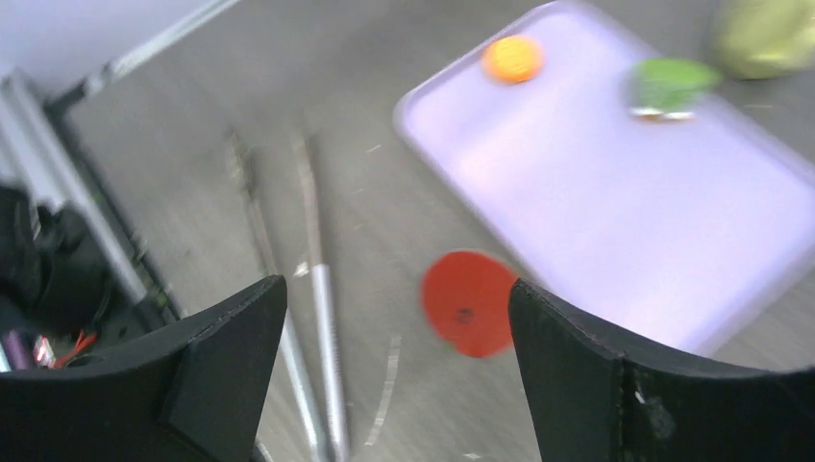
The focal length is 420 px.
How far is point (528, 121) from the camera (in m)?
0.376
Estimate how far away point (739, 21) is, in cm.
33.6
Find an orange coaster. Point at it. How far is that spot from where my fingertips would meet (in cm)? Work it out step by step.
Where the fingertips would meet: at (393, 286), depth ≈ 14.9 cm
Orange coaster: at (468, 281), depth ≈ 32.9 cm
Ahead = object depth - fingertip depth = 32.9 - 14.9 = 18.0 cm
Right of the fingertips ≈ 5.5 cm
Down from the fingertips ≈ 1.8 cm
Straight-line distance = √(ahead² + right² + down²) = √(18.0² + 5.5² + 1.8²) = 18.9 cm
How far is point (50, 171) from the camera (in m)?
0.415
